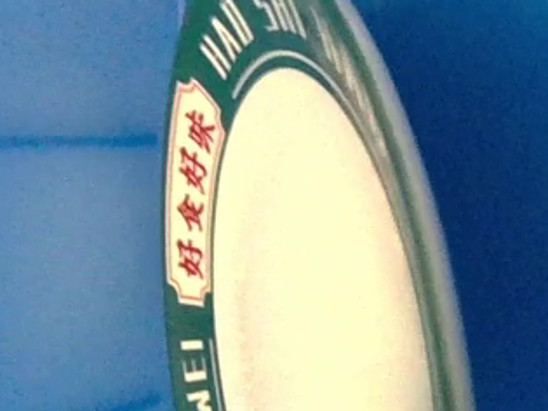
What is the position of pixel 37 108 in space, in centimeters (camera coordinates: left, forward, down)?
(6.9, 21.2, -2.8)

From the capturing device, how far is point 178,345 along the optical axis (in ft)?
0.733

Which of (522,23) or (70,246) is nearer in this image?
(522,23)

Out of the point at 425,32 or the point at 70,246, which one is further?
the point at 70,246

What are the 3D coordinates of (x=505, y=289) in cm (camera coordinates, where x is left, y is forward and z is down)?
(-4.9, 13.9, 1.8)

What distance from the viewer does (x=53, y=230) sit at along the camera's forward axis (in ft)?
0.727

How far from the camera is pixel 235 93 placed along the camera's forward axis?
0.533 ft

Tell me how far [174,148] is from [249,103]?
5.3cm

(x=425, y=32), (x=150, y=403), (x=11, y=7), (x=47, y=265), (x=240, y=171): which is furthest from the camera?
(x=150, y=403)

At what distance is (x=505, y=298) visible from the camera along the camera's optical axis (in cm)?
14.0

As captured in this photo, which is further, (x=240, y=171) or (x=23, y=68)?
(x=23, y=68)

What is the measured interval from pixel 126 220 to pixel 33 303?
38mm

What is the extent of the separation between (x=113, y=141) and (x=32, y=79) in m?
0.031

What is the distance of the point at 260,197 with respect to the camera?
0.167 m

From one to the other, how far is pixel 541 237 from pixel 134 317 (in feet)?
0.499

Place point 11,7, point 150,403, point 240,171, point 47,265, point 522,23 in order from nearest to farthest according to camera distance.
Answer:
point 522,23 < point 240,171 < point 11,7 < point 47,265 < point 150,403

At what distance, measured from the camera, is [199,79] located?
17.8 centimetres

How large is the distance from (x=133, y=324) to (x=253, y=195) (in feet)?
0.308

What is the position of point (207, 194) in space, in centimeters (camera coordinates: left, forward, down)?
(1.8, 19.3, -0.3)

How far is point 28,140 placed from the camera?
21.3cm

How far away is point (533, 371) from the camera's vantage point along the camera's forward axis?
5.33 inches

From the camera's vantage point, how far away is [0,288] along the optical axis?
217mm

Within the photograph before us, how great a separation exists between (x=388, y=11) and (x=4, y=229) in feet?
0.429
